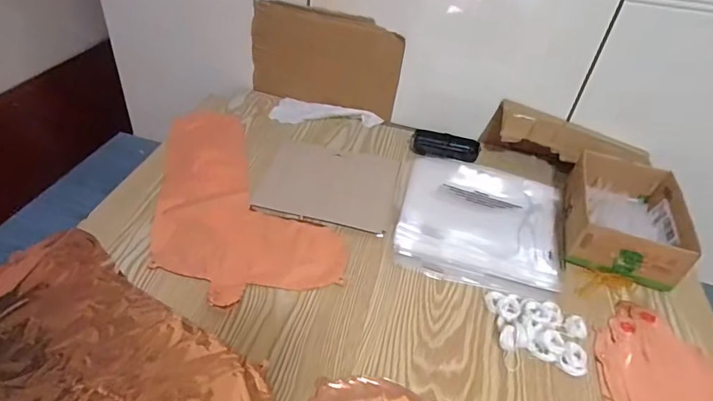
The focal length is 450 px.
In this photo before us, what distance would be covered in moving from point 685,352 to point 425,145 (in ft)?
1.440

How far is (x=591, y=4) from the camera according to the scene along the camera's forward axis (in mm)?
702

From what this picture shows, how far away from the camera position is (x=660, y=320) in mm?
583

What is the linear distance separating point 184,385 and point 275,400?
91 mm

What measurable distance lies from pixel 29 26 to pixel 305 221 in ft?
2.742

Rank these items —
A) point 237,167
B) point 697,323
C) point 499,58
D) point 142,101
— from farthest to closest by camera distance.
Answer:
point 142,101, point 499,58, point 237,167, point 697,323

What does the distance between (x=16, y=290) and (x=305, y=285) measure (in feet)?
1.110

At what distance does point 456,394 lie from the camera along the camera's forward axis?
1.574 feet

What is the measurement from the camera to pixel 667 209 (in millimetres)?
672

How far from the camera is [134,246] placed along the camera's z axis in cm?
56.8

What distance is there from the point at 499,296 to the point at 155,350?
1.293 feet

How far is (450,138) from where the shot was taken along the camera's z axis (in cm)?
79.1

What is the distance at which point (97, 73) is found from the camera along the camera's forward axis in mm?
959

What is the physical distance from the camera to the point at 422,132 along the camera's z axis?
2.648 feet

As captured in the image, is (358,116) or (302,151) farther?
(358,116)

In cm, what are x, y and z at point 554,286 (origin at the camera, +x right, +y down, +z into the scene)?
(24.6, 10.7, 60.1)

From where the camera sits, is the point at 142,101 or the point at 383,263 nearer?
the point at 383,263

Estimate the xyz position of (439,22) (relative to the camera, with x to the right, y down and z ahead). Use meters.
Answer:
(0.144, -0.313, 0.795)

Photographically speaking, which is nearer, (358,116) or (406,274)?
(406,274)

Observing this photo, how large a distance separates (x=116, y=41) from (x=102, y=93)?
0.409 ft

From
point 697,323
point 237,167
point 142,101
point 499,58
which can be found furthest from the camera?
point 142,101

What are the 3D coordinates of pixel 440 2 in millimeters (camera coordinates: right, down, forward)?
(142, -340, 776)

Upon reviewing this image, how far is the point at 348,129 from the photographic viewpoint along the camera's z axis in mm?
825
